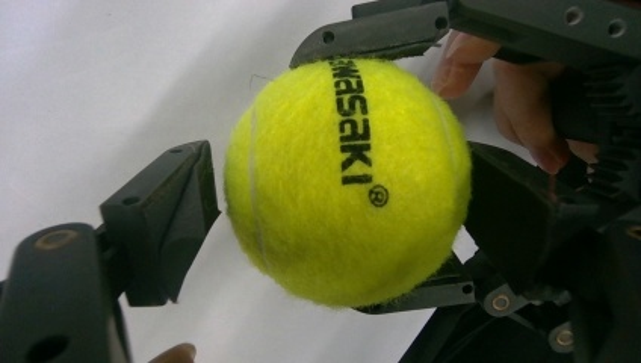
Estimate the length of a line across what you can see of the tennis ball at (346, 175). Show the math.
True size ≈ 5.8 cm
Edges: (346, 59), (346, 306)
Size in the image = 306 - 59 = 247 px
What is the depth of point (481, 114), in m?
0.192
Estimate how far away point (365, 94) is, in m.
0.070
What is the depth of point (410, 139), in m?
0.068
